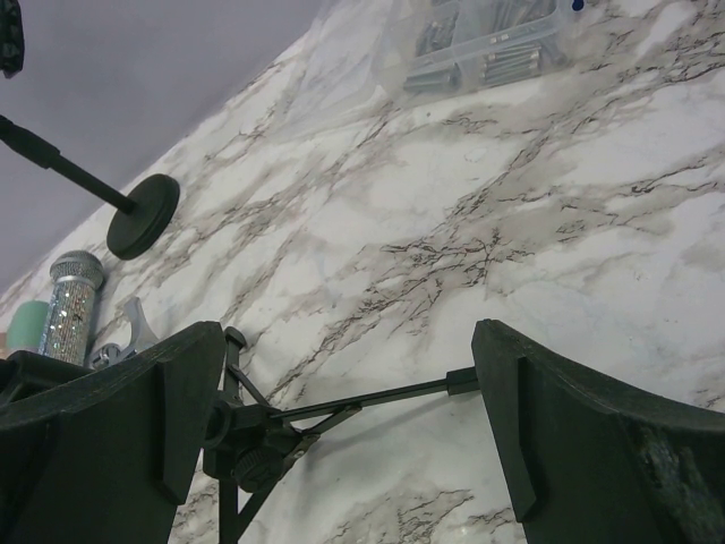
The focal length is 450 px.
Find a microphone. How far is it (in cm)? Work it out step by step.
Pixel: (76, 272)
Endpoints: (49, 300), (93, 311)
Apparent size = √((93 - 49)² + (311 - 300)²) = 45 px
Actual size ≈ 4.6 cm
Depth = focal length · actual size / apparent size = 450 · 4.6 / 45 = 46.0 cm
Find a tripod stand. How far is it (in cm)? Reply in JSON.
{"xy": [253, 444], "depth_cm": 20.7}
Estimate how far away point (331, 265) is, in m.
0.315
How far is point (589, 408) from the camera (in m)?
0.075
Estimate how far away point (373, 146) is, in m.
0.349
